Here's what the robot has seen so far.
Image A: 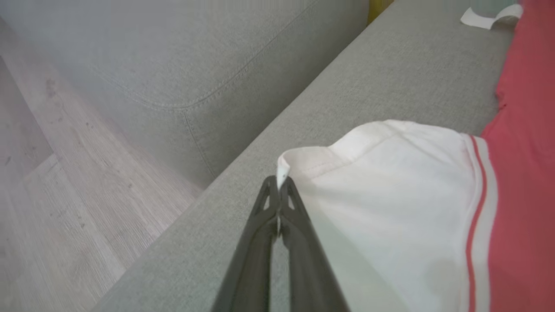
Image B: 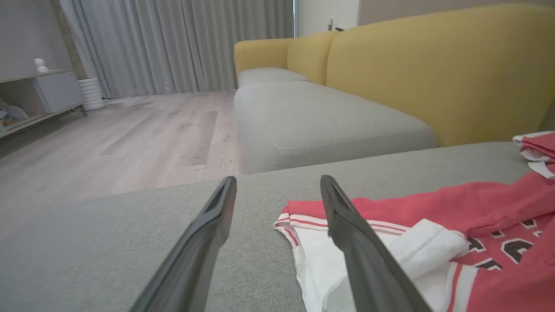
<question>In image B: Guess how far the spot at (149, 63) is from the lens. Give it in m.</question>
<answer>3.030</answer>
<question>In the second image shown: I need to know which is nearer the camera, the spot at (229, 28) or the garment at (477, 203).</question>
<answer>garment at (477, 203)</answer>
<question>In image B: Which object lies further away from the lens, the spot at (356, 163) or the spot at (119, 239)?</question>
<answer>spot at (356, 163)</answer>
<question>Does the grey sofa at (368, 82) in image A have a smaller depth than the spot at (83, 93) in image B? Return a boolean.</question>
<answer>true</answer>
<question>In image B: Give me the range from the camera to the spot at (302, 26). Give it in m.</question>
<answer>2.768</answer>
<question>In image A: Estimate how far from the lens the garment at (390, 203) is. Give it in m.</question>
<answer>0.151</answer>
